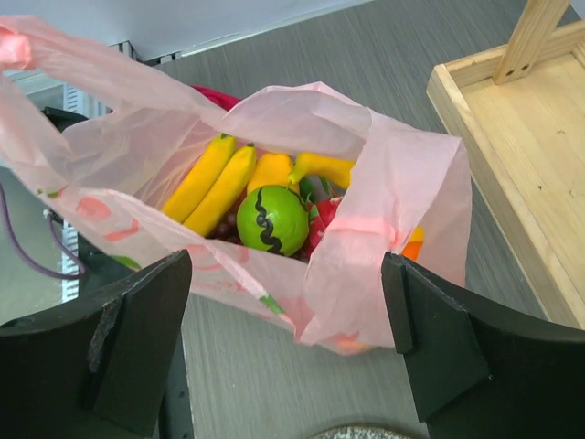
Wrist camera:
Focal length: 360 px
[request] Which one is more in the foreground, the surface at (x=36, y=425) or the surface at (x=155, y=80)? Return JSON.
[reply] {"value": "surface at (x=36, y=425)"}
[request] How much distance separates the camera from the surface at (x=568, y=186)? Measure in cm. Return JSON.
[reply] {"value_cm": 46.3}
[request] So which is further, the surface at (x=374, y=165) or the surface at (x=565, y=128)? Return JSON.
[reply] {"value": "surface at (x=565, y=128)"}
